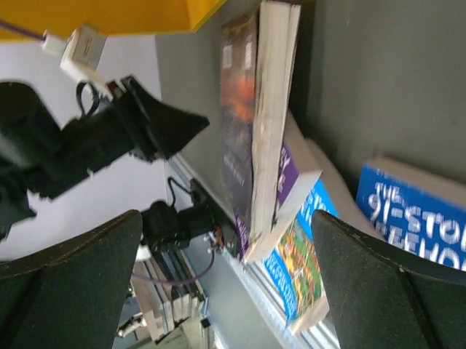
Please say distance from gripper finger tip until the blue book at (415, 206). No need to be exact.
Around 133 millimeters, I'd say.
